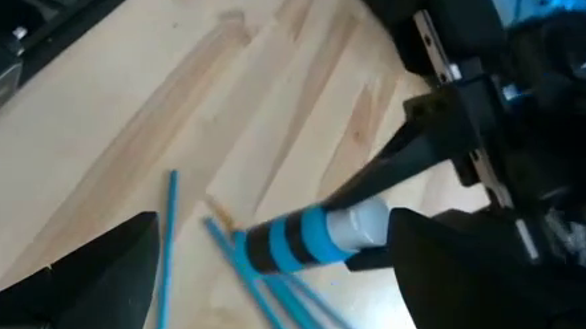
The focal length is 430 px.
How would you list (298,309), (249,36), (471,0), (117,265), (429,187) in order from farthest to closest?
1. (429,187)
2. (249,36)
3. (298,309)
4. (471,0)
5. (117,265)

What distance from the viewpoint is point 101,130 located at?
11.01 inches

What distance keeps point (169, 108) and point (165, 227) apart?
0.091 meters

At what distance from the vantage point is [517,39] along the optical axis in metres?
0.201

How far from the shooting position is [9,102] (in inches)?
9.62

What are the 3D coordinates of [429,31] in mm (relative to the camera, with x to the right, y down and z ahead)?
(62, -61, 205)

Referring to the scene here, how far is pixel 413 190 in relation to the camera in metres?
0.515

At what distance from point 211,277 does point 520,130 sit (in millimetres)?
215

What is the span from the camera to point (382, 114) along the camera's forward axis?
1.686 feet

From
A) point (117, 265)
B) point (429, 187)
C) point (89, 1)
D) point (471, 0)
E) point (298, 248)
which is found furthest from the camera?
point (429, 187)

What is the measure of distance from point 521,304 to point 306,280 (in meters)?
0.312

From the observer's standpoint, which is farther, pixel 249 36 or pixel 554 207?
pixel 249 36

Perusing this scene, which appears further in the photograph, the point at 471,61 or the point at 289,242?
the point at 289,242

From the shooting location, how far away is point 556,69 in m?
0.200

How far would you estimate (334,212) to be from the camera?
21.7 centimetres

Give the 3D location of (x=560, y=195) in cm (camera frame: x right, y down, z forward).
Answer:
(11.1, 1.3, 19.4)

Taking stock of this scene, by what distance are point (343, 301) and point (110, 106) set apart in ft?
0.843

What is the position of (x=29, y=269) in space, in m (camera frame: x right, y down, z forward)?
(-0.149, 0.060, 0.230)

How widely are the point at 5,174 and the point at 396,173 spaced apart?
215 millimetres

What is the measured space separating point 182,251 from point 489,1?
23.3 cm

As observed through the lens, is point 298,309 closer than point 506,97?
No

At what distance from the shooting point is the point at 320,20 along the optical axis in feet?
1.584

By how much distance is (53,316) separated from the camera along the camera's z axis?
57 mm
